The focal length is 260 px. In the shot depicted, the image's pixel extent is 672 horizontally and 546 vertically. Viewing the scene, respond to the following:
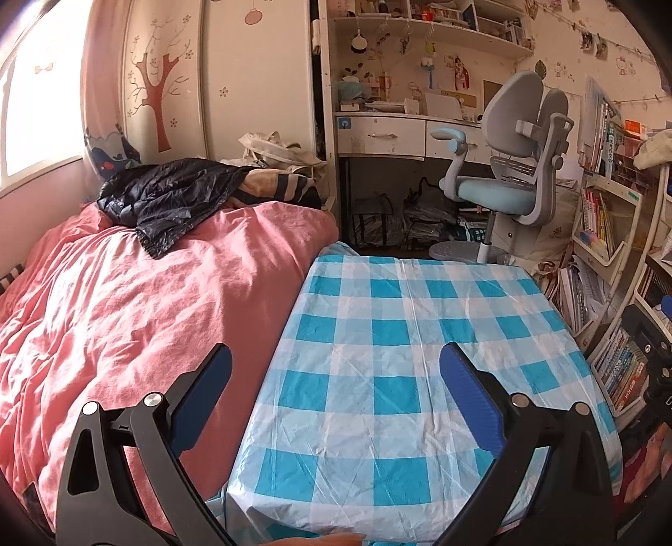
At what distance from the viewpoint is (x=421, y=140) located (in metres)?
0.989

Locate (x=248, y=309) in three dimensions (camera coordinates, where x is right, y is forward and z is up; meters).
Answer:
(-0.125, 0.360, -0.053)

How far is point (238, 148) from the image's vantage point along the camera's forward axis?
1.048 metres

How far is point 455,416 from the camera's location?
0.233 metres

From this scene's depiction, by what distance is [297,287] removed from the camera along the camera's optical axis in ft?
1.526

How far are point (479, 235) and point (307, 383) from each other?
1.375 m

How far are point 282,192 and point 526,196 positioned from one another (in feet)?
2.414

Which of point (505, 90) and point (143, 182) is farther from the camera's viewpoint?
point (143, 182)

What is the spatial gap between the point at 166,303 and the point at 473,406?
40.0 centimetres

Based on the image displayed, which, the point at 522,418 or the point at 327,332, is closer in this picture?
the point at 522,418

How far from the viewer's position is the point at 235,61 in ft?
2.711

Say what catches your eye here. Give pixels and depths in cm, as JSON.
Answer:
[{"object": "table", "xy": [378, 378], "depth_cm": 29.0}, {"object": "pink bedcover", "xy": [126, 315], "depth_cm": 29.9}]

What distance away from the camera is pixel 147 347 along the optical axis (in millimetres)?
263

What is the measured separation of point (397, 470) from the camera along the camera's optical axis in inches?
7.38

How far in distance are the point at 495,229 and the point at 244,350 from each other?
4.249 feet

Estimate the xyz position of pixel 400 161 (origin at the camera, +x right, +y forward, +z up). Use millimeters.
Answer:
(415, 1477, 694)

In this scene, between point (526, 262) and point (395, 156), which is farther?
point (395, 156)

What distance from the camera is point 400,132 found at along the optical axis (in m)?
0.982
